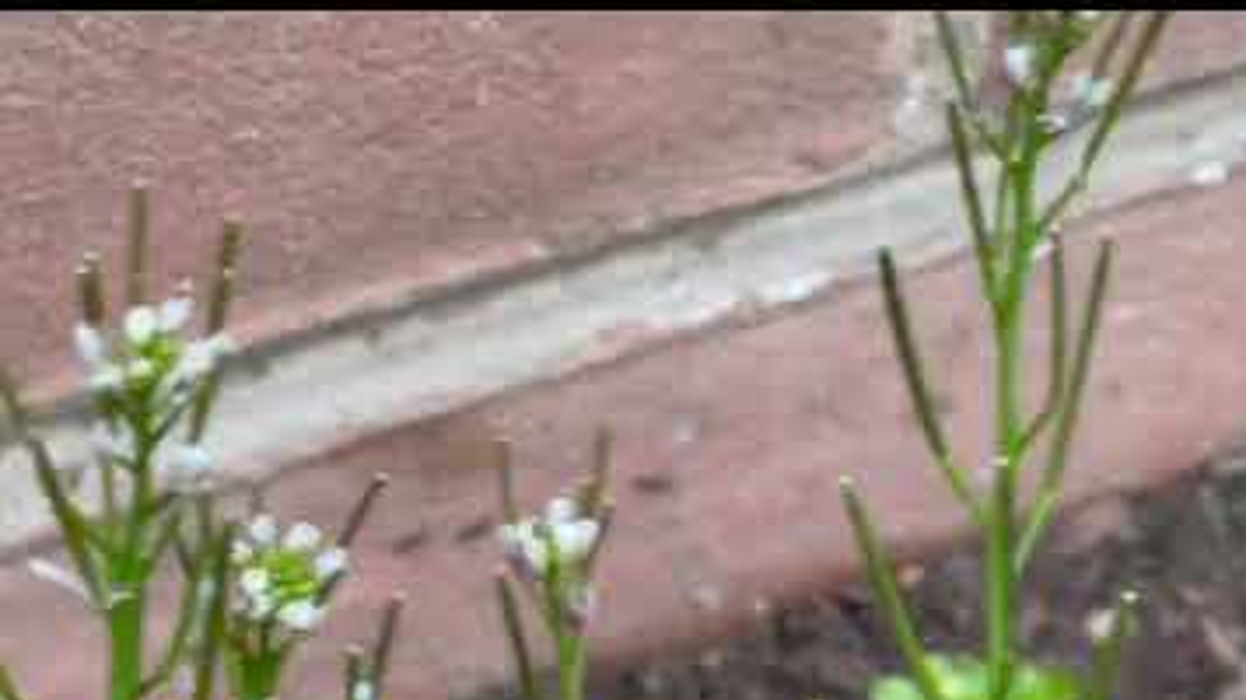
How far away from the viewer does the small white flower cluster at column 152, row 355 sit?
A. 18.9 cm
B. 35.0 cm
B
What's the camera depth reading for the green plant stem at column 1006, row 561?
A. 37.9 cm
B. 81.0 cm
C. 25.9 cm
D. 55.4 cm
A
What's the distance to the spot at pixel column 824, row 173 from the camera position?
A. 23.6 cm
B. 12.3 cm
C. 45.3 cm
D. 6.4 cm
C
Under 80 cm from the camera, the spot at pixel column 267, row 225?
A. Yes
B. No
A
